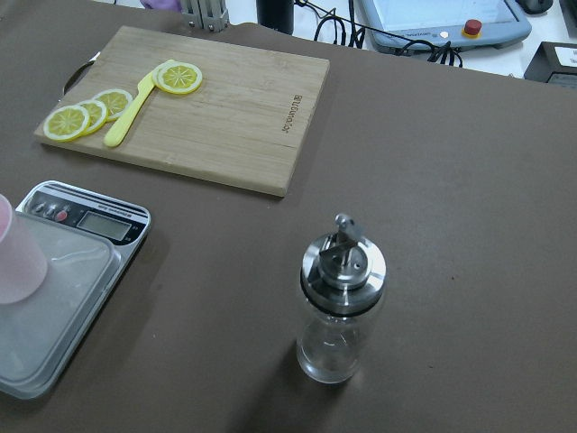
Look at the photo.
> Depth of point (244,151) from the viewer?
Approx. 502mm.
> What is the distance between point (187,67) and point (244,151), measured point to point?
Approx. 169mm.
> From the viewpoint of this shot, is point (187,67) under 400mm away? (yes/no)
No.
